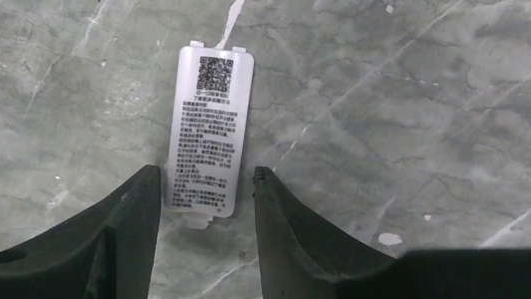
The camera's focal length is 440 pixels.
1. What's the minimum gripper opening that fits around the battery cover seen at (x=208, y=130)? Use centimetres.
Roughly 2.5 centimetres.
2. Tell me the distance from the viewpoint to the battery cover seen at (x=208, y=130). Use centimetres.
About 14.9 centimetres.
